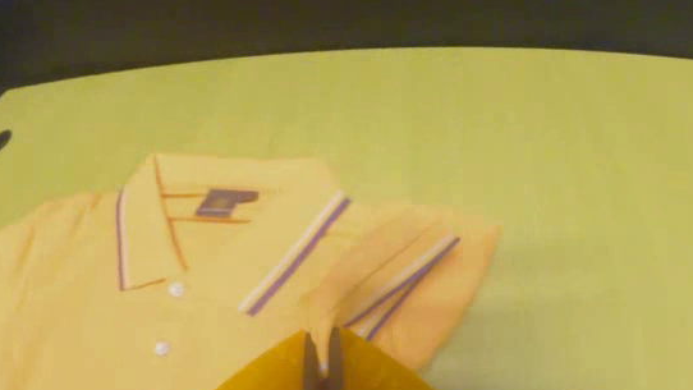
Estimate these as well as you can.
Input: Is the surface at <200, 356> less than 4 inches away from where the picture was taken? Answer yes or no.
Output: no
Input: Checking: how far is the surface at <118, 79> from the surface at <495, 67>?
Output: around 18.1 inches
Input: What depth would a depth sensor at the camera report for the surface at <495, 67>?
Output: around 14.4 inches
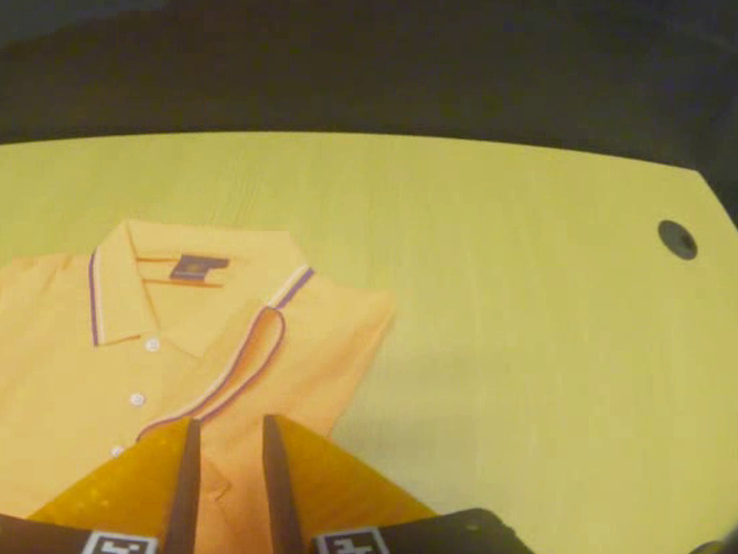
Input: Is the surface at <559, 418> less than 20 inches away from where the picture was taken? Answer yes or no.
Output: yes
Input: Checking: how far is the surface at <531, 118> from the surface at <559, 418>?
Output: around 14.1 inches
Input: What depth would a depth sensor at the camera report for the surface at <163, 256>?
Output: around 12.3 inches
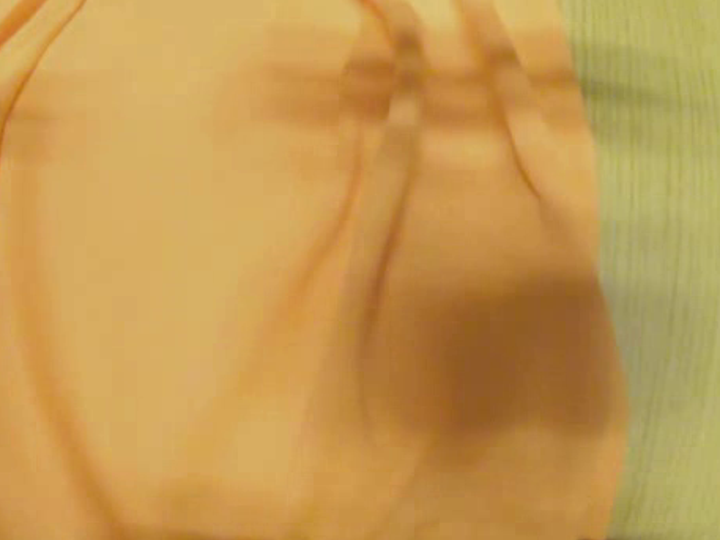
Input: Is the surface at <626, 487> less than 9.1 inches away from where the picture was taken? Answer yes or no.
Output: yes
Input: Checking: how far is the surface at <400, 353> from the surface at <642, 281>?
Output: around 2.6 inches
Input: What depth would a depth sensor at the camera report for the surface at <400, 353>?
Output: around 4.8 inches
